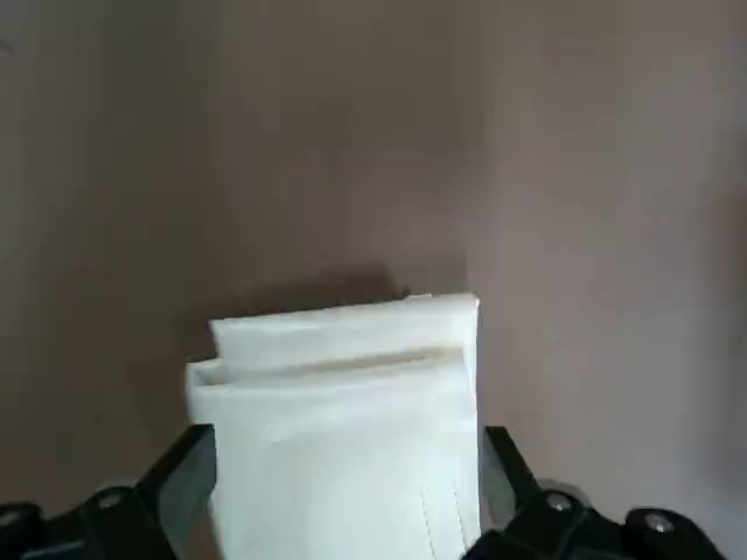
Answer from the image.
The Euclidean distance from the gripper fingertips to the cloth at 340,401 is 12.7 centimeters.
